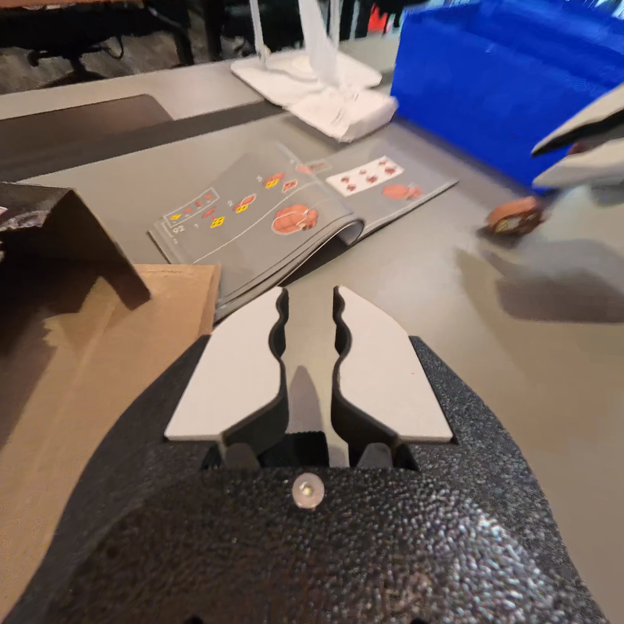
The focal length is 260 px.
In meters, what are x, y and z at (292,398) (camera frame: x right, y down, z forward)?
(-0.014, 0.062, 0.186)

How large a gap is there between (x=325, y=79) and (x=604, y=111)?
1.130ft

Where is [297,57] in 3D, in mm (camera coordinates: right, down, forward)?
(-26, -461, 474)

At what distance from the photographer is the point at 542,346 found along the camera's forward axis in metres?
0.23

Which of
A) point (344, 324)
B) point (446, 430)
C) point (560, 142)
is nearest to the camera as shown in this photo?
point (446, 430)

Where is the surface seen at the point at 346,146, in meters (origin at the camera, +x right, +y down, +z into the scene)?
(0.047, -0.223, 0.353)

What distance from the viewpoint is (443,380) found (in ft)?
0.25

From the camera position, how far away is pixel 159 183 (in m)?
0.28

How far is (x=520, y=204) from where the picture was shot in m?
0.27

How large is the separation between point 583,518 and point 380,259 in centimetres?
23.2

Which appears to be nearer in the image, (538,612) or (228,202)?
(538,612)

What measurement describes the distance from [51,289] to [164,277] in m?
0.08

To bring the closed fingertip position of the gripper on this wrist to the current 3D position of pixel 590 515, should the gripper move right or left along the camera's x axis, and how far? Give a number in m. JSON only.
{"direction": "right", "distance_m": 0.180}

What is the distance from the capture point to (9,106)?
12.86 inches

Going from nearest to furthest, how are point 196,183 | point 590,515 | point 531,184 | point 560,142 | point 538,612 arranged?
point 538,612, point 590,515, point 560,142, point 196,183, point 531,184

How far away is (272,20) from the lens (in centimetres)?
158.4

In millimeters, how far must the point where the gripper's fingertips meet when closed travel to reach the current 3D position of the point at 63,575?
121

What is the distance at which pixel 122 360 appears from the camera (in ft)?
0.61

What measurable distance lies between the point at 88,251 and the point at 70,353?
0.08 meters

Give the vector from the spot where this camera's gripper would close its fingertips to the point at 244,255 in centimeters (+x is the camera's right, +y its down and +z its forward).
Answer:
(-5.9, -3.9, 8.8)

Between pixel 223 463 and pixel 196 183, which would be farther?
pixel 196 183

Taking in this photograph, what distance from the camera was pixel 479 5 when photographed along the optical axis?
0.41 metres

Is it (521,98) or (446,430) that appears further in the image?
(521,98)

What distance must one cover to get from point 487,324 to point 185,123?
431 millimetres

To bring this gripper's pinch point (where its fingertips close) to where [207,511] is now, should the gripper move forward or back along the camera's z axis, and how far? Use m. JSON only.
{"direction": "back", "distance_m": 0.097}

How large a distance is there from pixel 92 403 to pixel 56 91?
44.9 centimetres

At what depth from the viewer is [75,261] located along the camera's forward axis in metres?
0.22
